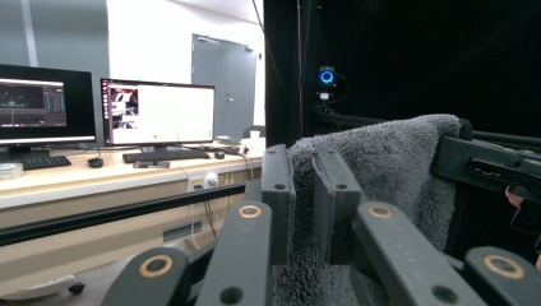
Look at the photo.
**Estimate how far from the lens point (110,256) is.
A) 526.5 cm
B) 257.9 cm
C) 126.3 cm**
C)

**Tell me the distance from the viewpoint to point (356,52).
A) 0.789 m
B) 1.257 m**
B)

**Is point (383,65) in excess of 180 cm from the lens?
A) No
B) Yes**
A)

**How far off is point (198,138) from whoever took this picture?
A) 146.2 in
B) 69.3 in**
B)

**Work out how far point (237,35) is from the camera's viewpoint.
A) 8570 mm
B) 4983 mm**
B)

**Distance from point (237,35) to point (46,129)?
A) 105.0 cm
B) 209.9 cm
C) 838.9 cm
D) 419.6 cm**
D)

